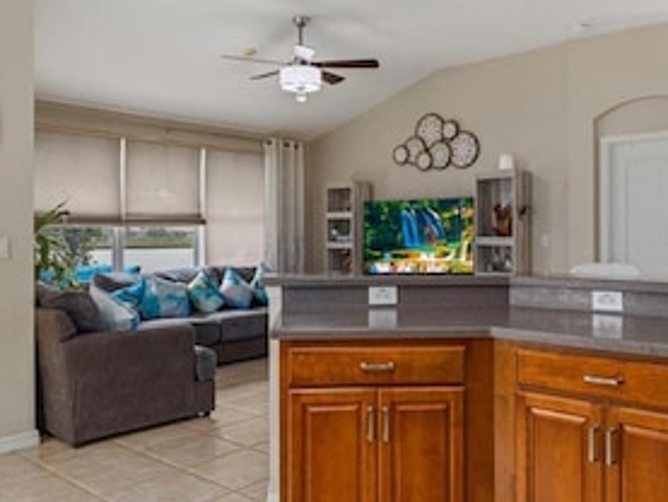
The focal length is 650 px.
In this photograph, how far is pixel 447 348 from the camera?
2.33m

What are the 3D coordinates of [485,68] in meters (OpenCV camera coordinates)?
(1.61, -1.91, 6.74)

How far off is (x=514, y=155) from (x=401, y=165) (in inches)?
56.7

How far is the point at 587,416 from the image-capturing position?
6.81 ft

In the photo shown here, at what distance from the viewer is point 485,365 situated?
234 centimetres

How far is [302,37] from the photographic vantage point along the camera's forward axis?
18.4 ft

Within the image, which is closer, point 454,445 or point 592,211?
point 454,445

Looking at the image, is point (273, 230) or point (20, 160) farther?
point (273, 230)

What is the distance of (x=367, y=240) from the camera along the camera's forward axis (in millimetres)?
7601

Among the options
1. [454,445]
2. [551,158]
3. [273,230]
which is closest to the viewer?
[454,445]

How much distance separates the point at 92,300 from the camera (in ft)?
13.5

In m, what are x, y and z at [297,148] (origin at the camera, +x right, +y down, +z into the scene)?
(-0.43, -1.29, 8.17)

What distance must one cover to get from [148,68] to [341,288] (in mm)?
3960

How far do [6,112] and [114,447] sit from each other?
1.98m

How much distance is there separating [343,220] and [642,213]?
3.42 meters

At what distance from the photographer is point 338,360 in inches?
91.8

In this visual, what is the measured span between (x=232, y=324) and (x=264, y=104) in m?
2.56

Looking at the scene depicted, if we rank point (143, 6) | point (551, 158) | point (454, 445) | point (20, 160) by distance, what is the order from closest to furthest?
point (454, 445) → point (20, 160) → point (143, 6) → point (551, 158)

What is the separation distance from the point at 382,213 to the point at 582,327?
523 cm

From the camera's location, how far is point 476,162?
22.5 feet

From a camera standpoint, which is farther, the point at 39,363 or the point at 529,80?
the point at 529,80

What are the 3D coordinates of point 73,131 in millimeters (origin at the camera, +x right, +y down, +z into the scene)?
(-2552, -1187, 6589)

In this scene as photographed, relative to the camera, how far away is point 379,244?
7.47m
